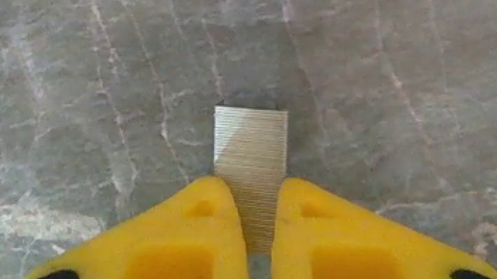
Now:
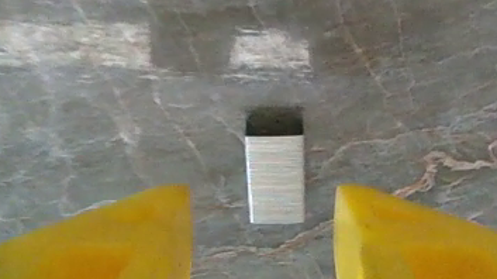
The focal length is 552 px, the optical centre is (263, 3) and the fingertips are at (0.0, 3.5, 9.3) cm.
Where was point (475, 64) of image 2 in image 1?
out of view
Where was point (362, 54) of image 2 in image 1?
[402, 88]
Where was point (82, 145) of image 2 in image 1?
[63, 191]
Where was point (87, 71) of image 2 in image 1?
[91, 88]
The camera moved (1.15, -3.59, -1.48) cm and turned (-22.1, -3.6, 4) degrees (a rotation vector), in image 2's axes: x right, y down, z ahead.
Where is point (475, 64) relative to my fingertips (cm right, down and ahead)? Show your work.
Match in image 1: out of view, so can't triangulate
Depth by eye ≈ 11.4 cm
Right of the camera = (x - centre x) · depth / focal length = (475 - 263) · 11.4 / 552 = 4.4 cm
Down from the camera = (y - centre y) · depth / focal length = (64 - 3) · 11.4 / 552 = 1.3 cm
Offset = (right, down, depth) - fingertips = (4.4, 1.3, 11.4) - (0.0, 3.5, 9.3) = (4.4, -2.2, 2.1) cm
Would the fingertips close on that exact spot? no
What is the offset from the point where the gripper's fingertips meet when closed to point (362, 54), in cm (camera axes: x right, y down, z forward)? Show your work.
Match in image 1: (402, 88)
Lens distortion: small
Without the rotation = (402, 88) rotated by (22.1, 3.6, -4) degrees = (441, -140)
Disparity in y = -140 - 54 = -194 px
Pixels from centre = -140 - 3 = -143 px
Depth = (focal length · move down - pixels from centre · move ahead) / disparity = (552 · (-3.59) - (-143) · (-1.48)) / (-194) = (-1981.68 - 211.64) / (-194) = -2193.32 / (-194) = 11.3 cm
Right of the camera = (x - centre x) · depth / focal length = (362 - 263) · 11.3 / 552 = 2.0 cm
Down from the camera = (y - centre y) · depth / focal length = (54 - 3) · 11.3 / 552 = 1.0 cm
Offset = (right, down, depth) - fingertips = (2.0, 1.0, 11.3) - (0.0, 3.5, 9.3) = (2.0, -2.5, 2.0) cm
Would the fingertips close on that exact spot? no
